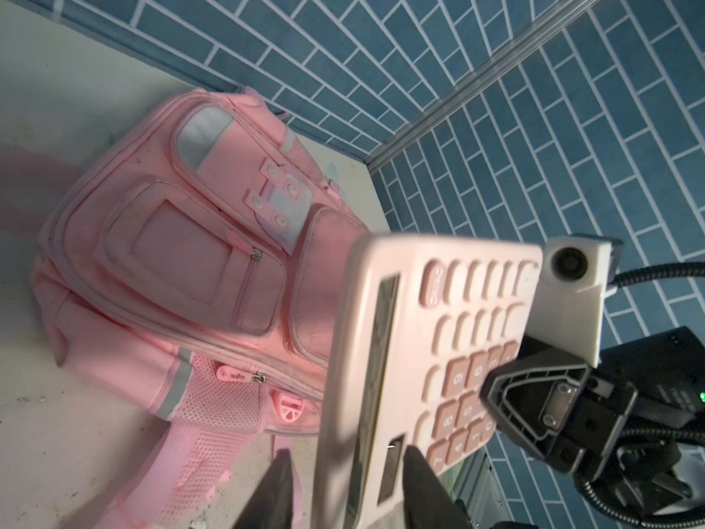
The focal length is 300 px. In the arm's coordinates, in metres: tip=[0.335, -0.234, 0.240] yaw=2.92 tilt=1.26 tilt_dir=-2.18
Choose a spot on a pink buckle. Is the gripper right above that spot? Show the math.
Pink buckle: at (288, 404)
Going straight down, the gripper lands at: (118, 481)
Error right in the picture: about 0.108 m
Error up in the picture: about 0.061 m
Picture right, in the arm's axes = (cos(yaw), sin(yaw)) = (cos(2.92), sin(2.92)) = (-0.976, 0.220)
Picture up, in the arm's axes = (-sin(yaw), cos(yaw)) = (-0.220, -0.976)
Move = error right * picture right + error up * picture up = 0.108 * (-0.976, 0.220) + 0.061 * (-0.220, -0.976) = (-0.119, -0.036) m
Goal = tip + move = (0.335, -0.234) + (-0.119, -0.036) = (0.216, -0.270) m
Distance to move = sqrt((-0.119)^2 + (-0.036)^2) = 0.124 m
Lined up (within 0.02 m)? 0.124 >= 0.02, so no
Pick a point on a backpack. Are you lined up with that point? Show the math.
Backpack: at (197, 239)
Going straight down, the gripper lands at: (118, 481)
Error right in the picture: about -0.022 m (measured parallel to the ground, though from here the point appears right of the landing spot)
Error up in the picture: about 0.165 m
Picture right, in the arm's axes = (cos(yaw), sin(yaw)) = (cos(2.92), sin(2.92)) = (-0.976, 0.220)
Picture up, in the arm's axes = (-sin(yaw), cos(yaw)) = (-0.220, -0.976)
Move = error right * picture right + error up * picture up = -0.022 * (-0.976, 0.220) + 0.165 * (-0.220, -0.976) = (-0.015, -0.166) m
Goal = tip + move = (0.335, -0.234) + (-0.015, -0.166) = (0.320, -0.400) m
Distance to move = sqrt((-0.015)^2 + (-0.166)^2) = 0.167 m
Lined up (within 0.02 m)? 0.167 >= 0.02, so no
